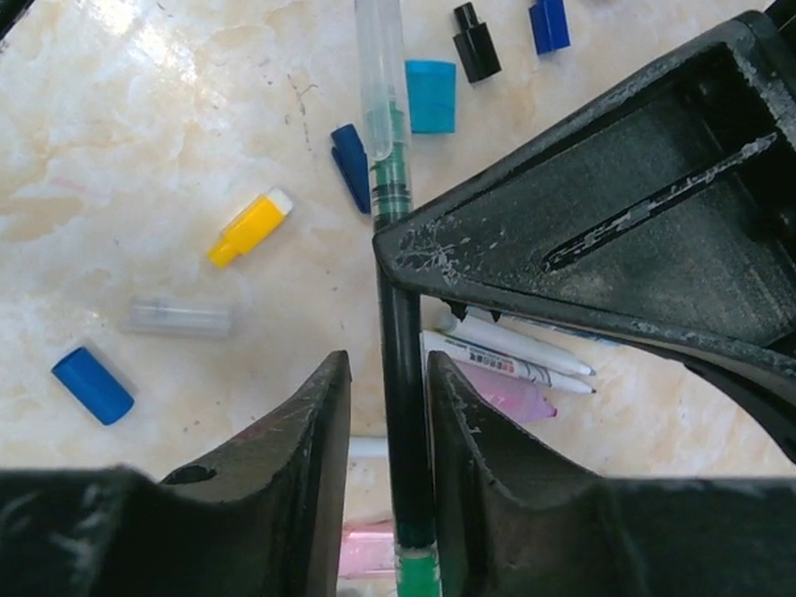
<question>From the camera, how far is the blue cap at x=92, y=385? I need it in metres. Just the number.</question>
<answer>0.223</answer>
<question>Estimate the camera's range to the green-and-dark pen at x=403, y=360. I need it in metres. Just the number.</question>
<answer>0.130</answer>
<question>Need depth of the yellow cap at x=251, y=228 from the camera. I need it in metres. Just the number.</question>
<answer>0.235</answer>
